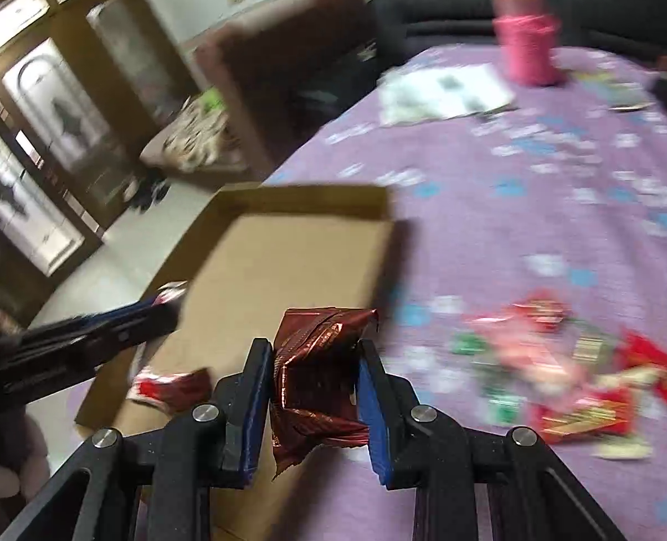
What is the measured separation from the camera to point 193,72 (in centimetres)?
267.2

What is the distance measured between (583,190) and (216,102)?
2208 mm

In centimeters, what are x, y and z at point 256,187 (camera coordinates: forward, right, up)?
(33.9, -8.0, 8.6)

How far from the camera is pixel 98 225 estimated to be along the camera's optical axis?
2437 mm

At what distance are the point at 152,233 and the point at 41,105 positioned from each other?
1.562m

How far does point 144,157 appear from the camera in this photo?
222.4 centimetres

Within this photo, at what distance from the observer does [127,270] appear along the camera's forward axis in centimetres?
196.9

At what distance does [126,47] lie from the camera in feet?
6.947

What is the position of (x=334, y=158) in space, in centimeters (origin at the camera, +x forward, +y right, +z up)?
(39.5, 0.2, 13.5)

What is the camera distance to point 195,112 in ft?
6.861

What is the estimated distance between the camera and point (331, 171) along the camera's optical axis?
0.381m

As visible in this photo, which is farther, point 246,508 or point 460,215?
point 460,215

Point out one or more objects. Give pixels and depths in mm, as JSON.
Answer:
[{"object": "red packet", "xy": [173, 386], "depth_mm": 226}, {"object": "pink cup", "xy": [528, 43], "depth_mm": 327}, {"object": "table", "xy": [564, 187], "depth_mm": 254}]

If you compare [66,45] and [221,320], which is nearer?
[221,320]

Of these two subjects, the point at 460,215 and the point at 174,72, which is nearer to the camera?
the point at 460,215

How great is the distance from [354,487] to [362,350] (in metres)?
0.122

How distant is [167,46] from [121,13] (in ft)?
1.989

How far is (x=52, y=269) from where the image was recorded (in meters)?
2.153
